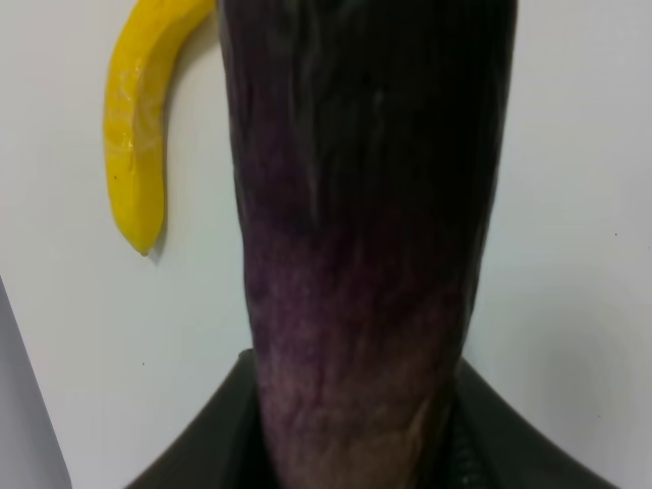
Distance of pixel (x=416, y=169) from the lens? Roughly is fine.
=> Roughly 67 millimeters
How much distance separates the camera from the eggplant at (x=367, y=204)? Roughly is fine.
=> Roughly 67 millimeters
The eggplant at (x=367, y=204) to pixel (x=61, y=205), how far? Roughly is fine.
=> Roughly 437 millimeters
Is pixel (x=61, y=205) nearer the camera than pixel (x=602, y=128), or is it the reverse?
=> Pixel (x=602, y=128)
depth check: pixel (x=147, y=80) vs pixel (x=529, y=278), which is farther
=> Pixel (x=147, y=80)
